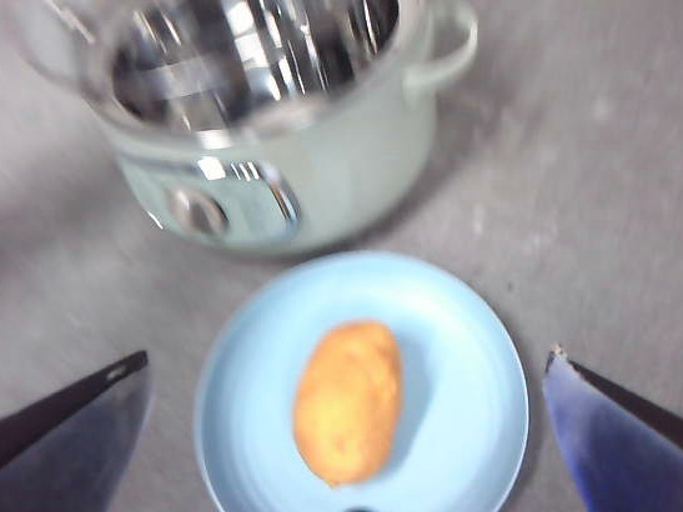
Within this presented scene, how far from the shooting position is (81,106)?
58.8 centimetres

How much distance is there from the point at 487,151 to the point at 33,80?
0.50 metres

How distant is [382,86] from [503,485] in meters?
0.23

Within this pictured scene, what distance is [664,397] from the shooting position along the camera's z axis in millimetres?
332

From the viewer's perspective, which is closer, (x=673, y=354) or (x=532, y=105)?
(x=673, y=354)

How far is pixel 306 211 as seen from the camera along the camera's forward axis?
1.208 ft

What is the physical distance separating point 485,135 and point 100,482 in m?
0.43

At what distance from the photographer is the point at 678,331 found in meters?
0.35

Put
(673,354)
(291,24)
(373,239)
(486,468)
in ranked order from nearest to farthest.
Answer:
(486,468)
(673,354)
(373,239)
(291,24)

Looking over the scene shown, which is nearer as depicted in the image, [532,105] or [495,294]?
[495,294]

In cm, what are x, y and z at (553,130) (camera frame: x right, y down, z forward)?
(17.5, -10.3, 46.3)

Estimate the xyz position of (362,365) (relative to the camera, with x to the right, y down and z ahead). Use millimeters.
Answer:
(12, 61, 313)

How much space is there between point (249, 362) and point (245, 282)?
73 millimetres

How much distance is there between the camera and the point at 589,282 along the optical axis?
0.38 metres

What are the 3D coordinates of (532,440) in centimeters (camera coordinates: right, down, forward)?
(11.3, 10.9, 33.3)

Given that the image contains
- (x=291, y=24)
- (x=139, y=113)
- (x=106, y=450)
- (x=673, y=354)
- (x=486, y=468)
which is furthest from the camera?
(x=291, y=24)

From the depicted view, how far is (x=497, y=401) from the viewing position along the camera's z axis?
34.3 cm

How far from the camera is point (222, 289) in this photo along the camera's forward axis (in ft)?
1.42

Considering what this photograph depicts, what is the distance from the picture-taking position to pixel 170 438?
372mm

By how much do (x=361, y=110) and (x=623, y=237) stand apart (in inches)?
8.30

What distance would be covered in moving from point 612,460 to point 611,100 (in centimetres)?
43.8

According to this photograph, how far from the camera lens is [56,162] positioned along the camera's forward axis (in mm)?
544

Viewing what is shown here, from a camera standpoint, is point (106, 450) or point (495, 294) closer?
point (106, 450)
